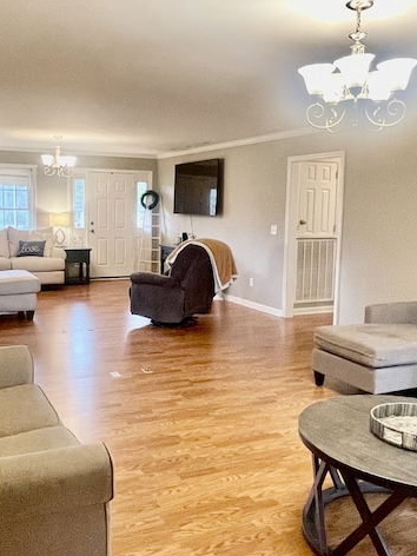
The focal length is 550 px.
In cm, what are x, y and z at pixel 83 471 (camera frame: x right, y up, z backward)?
(-39, -60, -171)

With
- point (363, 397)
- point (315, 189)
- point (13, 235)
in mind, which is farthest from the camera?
point (13, 235)

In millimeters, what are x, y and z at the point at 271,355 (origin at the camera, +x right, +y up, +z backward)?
(592, -736, -5408)

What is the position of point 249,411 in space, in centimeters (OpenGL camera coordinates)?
(27, -92, -389)

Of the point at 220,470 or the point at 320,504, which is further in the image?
the point at 220,470

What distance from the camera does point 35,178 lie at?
943cm

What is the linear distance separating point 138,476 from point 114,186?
7.93 meters

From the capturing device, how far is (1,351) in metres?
2.88

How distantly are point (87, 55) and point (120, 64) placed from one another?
28 centimetres

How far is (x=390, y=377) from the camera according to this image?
13.4ft

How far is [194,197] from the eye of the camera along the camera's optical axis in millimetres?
8963

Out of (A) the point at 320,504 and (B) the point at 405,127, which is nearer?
(A) the point at 320,504

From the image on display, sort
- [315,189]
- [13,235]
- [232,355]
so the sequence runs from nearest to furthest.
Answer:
[232,355] < [315,189] < [13,235]

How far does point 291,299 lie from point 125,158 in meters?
4.71

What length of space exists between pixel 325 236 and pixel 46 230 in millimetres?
4676

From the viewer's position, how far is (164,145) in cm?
893

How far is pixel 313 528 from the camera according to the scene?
2471mm

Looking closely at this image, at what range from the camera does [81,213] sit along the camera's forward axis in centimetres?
998

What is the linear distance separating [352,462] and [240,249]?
19.8 feet

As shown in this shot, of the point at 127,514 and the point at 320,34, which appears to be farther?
the point at 320,34

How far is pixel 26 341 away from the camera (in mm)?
5652

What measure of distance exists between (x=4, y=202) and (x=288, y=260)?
512 centimetres

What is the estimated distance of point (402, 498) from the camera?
2052 millimetres
